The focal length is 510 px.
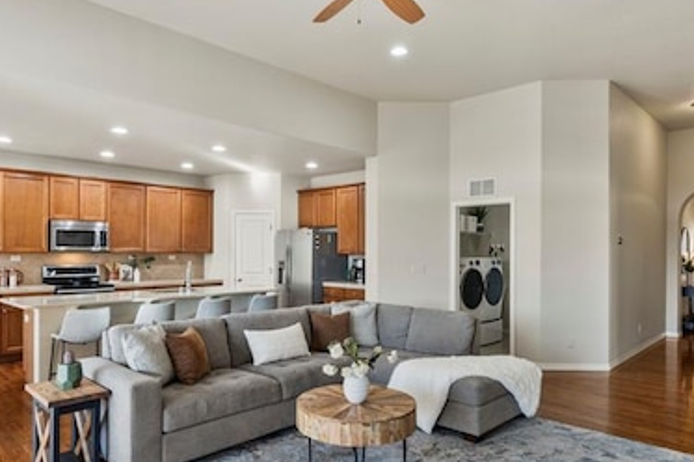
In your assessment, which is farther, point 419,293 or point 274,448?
point 419,293

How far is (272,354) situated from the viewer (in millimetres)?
4163

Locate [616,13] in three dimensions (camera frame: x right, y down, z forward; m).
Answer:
(2.17, -1.74, 4.29)

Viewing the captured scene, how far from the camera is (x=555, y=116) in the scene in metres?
6.00

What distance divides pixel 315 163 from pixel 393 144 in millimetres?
1179

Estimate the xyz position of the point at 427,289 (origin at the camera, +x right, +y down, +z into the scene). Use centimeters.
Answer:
(102, 77, 656)

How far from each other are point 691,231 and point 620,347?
19.3 ft

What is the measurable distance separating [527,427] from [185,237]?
6.32m

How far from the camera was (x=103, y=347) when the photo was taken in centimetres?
373

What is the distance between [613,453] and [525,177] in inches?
132

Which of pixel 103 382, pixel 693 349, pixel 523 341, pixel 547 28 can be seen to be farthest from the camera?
pixel 693 349

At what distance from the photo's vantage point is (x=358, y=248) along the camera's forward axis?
7615mm

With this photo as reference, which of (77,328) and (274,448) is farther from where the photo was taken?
(77,328)

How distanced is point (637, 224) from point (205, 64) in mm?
5813

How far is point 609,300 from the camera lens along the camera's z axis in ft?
19.5

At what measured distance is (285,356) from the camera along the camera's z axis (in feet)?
13.9

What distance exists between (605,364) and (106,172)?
7.29m

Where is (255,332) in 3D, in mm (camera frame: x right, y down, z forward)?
(-784, 870, 4254)

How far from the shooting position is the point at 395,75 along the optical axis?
5.63m

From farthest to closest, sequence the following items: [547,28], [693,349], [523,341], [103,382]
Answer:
[693,349], [523,341], [547,28], [103,382]

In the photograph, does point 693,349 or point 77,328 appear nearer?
point 77,328

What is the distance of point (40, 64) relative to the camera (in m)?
3.59

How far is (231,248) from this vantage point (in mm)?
8633
